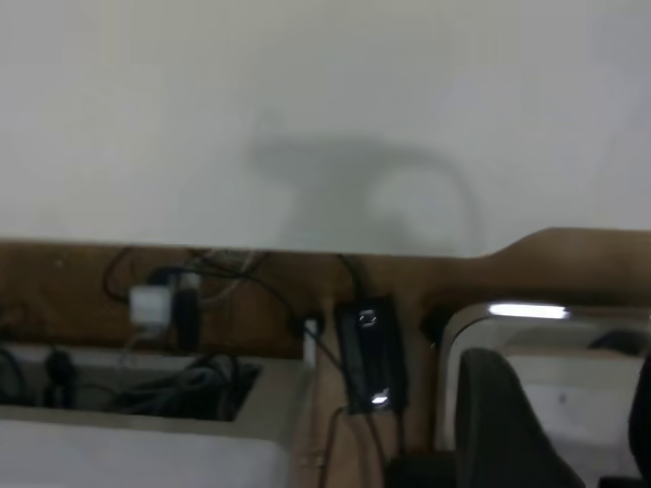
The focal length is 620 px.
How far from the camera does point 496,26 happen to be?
434 mm

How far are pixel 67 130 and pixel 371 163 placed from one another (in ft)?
0.753

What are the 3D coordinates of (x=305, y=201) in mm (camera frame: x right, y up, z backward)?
(-20, 37, -462)

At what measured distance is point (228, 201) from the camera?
1.535ft

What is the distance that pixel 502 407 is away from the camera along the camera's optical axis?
97 mm

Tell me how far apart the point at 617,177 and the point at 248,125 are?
10.43 inches

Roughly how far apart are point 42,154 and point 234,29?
0.570 feet

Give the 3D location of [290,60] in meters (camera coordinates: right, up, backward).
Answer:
(-0.030, 0.138, -0.450)

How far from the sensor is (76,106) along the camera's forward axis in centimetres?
46.9

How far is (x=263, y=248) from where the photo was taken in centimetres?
47.1

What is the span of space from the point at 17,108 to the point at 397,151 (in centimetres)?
28.6

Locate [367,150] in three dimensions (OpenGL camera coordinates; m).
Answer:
(0.026, 0.074, -0.453)

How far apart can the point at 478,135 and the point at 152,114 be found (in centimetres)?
23.9

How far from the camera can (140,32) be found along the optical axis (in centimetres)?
45.7

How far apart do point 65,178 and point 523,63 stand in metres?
0.345

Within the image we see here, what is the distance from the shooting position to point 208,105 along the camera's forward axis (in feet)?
1.509

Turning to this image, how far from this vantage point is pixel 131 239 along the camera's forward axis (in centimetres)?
47.8

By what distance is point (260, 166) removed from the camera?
1.516ft
